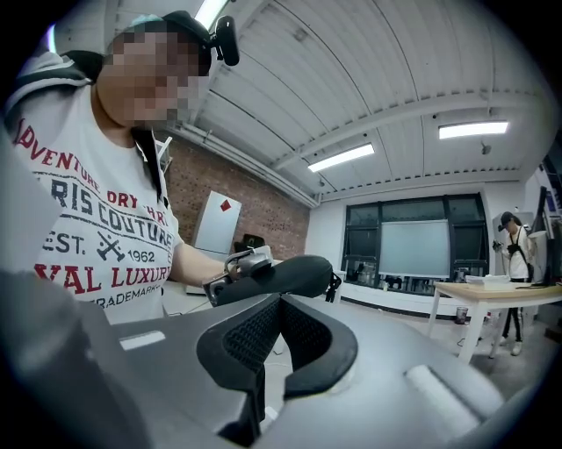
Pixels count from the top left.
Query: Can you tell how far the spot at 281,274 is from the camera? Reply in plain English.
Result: I'd say 0.4 ft.
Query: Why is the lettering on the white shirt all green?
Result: The lettering on the shirt isn't green; it is red and dark-coloured.
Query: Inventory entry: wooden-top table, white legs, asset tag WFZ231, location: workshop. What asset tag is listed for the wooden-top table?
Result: WFZ231
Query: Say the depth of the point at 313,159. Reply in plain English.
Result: It's 8.5 ft away.
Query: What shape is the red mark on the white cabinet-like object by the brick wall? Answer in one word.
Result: Diamond
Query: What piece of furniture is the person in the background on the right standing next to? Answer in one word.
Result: Table
